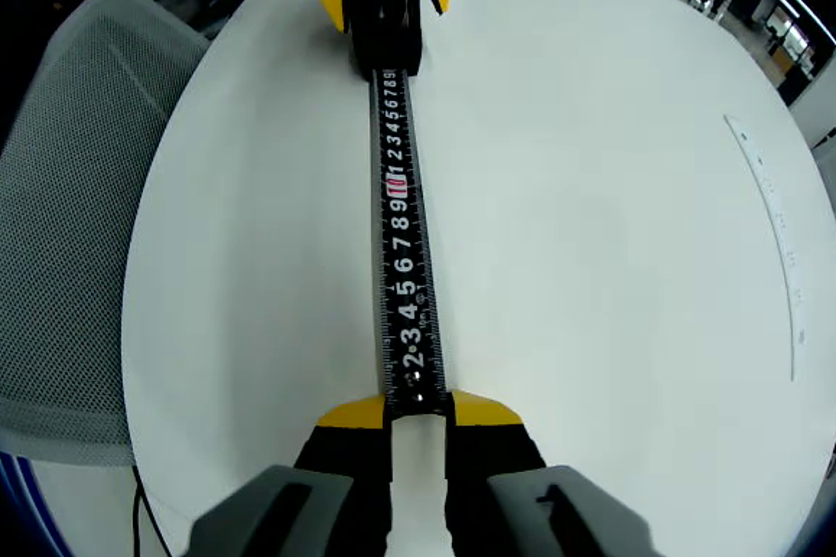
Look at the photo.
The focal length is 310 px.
The tape measure is roughly 2.3 cm across.
Relative to the camera, the tape measure sits at a depth of 11.9 cm.
